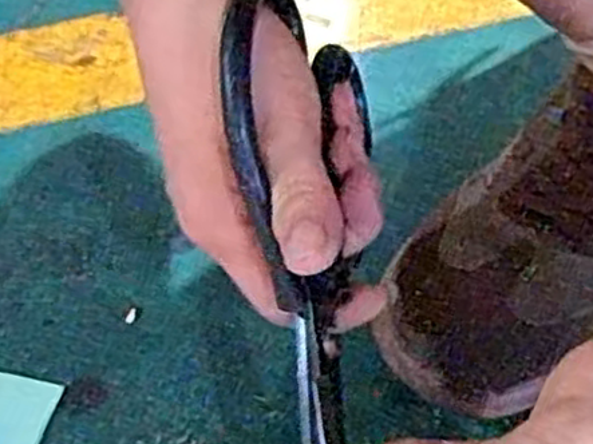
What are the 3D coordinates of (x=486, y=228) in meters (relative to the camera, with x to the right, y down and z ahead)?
(0.084, 0.003, 0.403)

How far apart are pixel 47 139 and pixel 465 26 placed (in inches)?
10.58

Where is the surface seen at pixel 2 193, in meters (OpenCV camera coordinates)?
(-0.164, -0.015, 0.520)

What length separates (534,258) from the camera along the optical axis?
1.258ft

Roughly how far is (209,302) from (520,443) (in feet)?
0.760

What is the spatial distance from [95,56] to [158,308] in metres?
0.228

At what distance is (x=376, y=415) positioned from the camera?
36.7 cm

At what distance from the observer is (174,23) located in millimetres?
301

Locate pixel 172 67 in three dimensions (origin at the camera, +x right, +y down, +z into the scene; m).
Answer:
(-0.039, -0.048, 0.301)

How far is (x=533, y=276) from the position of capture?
38.0cm

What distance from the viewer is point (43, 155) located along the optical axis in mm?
542

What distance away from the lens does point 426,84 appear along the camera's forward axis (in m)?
0.565

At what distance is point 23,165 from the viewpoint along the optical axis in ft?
1.760

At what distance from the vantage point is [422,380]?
37.0 centimetres

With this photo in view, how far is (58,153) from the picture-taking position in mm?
543

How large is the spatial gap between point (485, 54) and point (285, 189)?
0.327 m
